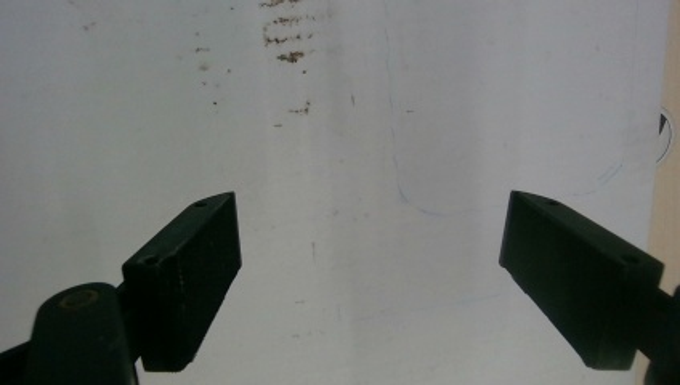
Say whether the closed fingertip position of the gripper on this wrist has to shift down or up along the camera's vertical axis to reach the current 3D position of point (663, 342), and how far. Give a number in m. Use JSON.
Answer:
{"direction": "down", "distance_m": 0.021}

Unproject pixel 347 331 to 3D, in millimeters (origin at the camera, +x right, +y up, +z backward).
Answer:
(6, -104, -259)

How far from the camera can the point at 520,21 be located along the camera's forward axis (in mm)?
230

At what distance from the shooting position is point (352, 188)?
0.239m

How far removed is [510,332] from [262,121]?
250 mm

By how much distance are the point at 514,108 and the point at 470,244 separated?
0.333 feet

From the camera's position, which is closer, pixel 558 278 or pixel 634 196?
pixel 558 278

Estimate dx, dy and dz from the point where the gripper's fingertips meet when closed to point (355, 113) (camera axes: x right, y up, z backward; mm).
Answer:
(2, 58, -117)

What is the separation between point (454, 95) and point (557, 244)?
0.172 metres

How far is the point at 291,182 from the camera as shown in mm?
233

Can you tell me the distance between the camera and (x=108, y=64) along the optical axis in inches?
8.16

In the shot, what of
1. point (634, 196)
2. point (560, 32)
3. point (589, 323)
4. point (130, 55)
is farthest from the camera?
point (634, 196)

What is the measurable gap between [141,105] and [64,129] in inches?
1.91

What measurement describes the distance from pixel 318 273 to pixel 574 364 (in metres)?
0.235

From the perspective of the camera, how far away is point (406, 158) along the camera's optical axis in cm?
23.9

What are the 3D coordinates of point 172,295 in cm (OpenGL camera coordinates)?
(-3.2, -2.0, -6.7)

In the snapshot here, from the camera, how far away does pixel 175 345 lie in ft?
0.225

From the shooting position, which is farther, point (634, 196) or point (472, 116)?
point (634, 196)

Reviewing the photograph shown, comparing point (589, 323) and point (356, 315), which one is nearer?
point (589, 323)

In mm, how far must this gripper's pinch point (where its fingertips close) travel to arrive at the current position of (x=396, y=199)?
135

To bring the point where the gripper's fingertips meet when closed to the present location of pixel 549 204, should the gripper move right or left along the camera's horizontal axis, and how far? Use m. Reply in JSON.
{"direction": "right", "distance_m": 0.047}

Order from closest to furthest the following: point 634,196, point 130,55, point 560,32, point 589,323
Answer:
point 589,323 → point 130,55 → point 560,32 → point 634,196

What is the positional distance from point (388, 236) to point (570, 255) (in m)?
0.171

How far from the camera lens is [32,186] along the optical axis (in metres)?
0.215

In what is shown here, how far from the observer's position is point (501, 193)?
0.252 metres

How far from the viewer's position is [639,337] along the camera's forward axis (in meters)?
0.069

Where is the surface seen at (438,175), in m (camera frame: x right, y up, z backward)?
(0.069, 0.012, -0.244)
